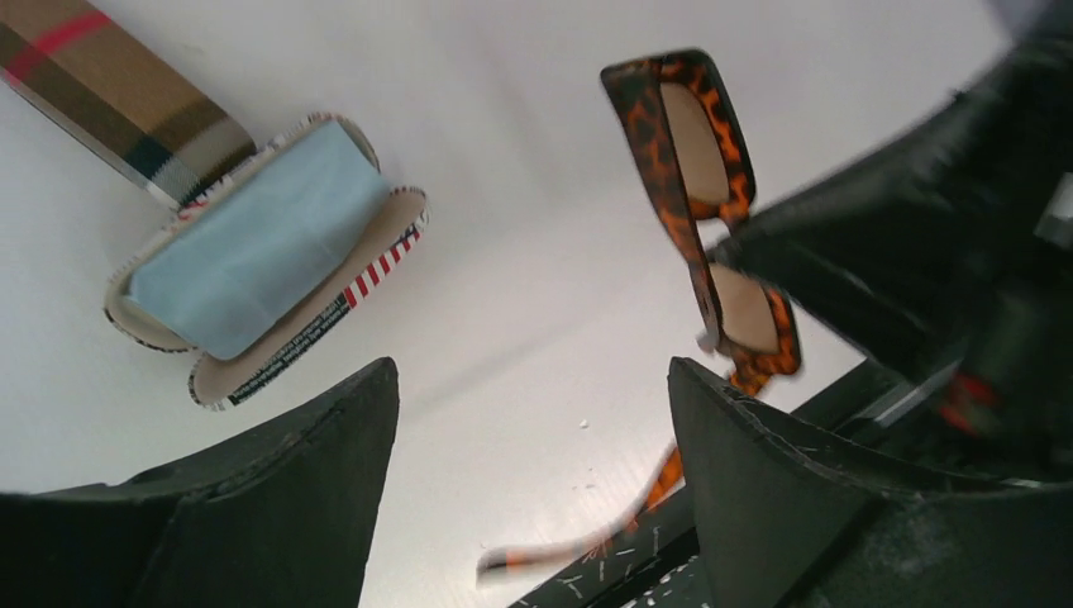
Input: Depth to the plaid case at (80, 69), please. Tell me briefly.
Output: Close to 27.7 centimetres.
Input: To pick up the light blue cloth at (229, 278), how wide is it across? Tell me briefly.
Output: Somewhere near 6.5 centimetres.
Input: Give an estimate of the overall length of the light blue cloth at (229, 278). Tell me briefly.
Output: Around 13.9 centimetres, longest side.
Input: So how far away from us is the light blue cloth at (229, 278) in this picture? Tell me briefly.
Output: Around 29.7 centimetres.
